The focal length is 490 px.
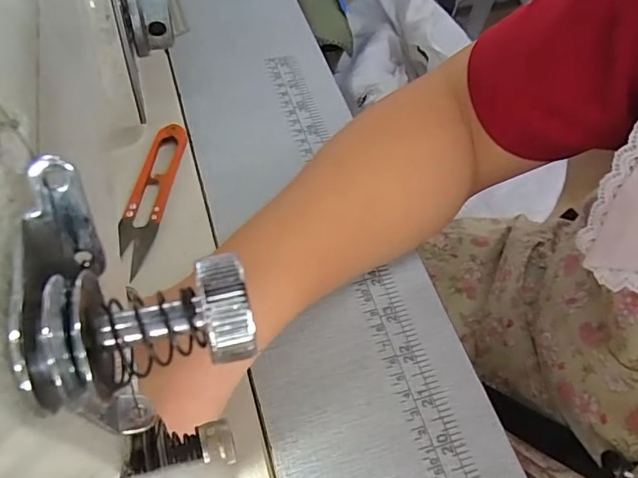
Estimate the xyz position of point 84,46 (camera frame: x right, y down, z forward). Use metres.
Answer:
(-0.087, -0.072, 0.178)

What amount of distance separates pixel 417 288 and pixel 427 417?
0.078 meters

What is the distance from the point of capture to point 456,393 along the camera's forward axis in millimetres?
286

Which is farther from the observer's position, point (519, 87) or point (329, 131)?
point (329, 131)

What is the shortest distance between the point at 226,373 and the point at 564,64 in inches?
8.57

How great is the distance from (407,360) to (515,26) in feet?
0.641

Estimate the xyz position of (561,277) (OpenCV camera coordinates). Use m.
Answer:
(0.173, 0.027, 0.368)

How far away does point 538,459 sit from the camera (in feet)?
1.259

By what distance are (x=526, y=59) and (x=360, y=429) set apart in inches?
8.44

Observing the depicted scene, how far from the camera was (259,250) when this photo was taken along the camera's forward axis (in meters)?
0.240

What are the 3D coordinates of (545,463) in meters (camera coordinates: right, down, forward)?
(0.167, 0.166, 0.380)

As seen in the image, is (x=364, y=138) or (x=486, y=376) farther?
(x=486, y=376)

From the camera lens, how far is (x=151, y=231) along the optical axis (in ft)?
1.024

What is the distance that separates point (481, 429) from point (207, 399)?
0.517 ft

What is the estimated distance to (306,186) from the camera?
10.53 inches

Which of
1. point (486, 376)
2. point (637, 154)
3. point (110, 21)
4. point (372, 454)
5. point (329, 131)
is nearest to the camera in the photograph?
point (110, 21)

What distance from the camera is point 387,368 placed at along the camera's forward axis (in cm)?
28.8

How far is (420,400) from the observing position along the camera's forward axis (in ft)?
0.923

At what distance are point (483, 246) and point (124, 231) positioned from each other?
0.353m

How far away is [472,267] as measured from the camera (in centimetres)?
50.0

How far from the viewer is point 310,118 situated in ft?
1.250

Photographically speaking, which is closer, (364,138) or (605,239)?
(605,239)

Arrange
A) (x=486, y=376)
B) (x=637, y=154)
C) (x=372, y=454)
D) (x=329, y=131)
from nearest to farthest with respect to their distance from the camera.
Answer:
(x=637, y=154)
(x=372, y=454)
(x=329, y=131)
(x=486, y=376)
